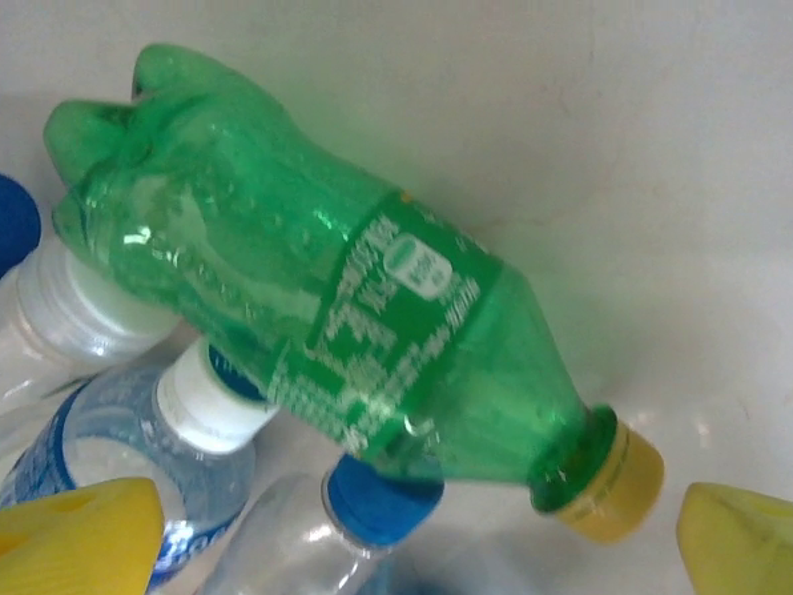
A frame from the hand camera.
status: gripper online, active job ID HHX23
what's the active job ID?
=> The active job ID is HHX23.
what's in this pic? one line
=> A wrist camera view of plastic bottles on a whitish surface, with yellow gripper fingers at the lower corners.
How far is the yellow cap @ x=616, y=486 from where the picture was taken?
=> roughly 0.121 meters
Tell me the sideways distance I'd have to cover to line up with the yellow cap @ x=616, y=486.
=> 0.045 meters to the right
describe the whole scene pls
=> A green plastic bottle lies on its side across several clear bottles on a pale surface. The clear bottles have blue or white caps and sit toward the lower left. Yellow gripper fingers poke in at the bottom left and bottom right corners.
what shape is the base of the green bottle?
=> It's lobed, with several rounded feet sticking out.
